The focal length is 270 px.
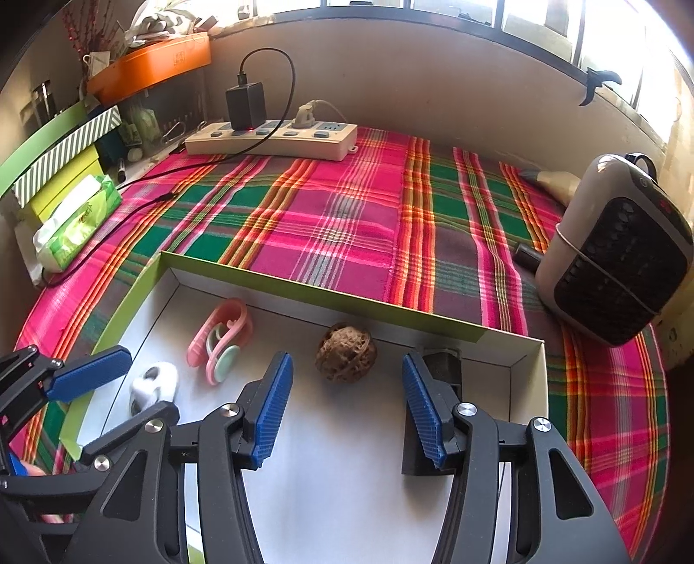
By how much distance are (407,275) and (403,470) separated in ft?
0.412

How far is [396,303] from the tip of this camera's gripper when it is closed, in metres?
0.058

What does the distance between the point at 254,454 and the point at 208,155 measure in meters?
0.388

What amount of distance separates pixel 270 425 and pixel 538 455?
0.085m

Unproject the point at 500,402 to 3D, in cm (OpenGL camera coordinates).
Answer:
(9.0, -6.5, -12.6)

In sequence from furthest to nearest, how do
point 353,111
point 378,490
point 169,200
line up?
point 353,111, point 169,200, point 378,490

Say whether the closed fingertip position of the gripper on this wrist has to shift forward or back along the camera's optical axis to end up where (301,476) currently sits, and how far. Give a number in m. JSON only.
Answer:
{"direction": "back", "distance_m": 0.023}

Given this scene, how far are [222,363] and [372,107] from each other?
1.391ft

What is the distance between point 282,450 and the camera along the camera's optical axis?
11.3 cm

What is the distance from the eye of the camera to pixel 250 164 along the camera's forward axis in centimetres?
28.6

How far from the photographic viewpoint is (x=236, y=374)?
13.6cm

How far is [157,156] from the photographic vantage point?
341 millimetres

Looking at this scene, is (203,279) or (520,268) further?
(520,268)

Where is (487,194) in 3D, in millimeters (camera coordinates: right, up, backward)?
(164, 111, -263)

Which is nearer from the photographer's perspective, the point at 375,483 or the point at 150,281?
the point at 375,483

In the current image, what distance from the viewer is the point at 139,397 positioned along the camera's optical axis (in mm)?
99

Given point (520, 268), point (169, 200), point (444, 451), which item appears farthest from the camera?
point (169, 200)

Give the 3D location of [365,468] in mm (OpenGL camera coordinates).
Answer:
(10, -87, -109)

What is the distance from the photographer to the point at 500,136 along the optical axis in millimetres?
317

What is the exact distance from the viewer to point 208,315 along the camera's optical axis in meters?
0.158

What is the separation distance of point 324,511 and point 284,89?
547 mm

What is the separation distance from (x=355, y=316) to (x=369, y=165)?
0.707ft

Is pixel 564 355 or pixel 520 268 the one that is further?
pixel 520 268

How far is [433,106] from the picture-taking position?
0.327 metres

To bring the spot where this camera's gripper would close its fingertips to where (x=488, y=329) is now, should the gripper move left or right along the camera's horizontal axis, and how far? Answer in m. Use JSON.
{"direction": "right", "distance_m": 0.069}

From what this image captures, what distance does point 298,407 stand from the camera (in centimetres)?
12.7

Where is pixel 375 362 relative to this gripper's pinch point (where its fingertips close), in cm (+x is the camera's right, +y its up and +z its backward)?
(1.5, -0.3, -1.3)
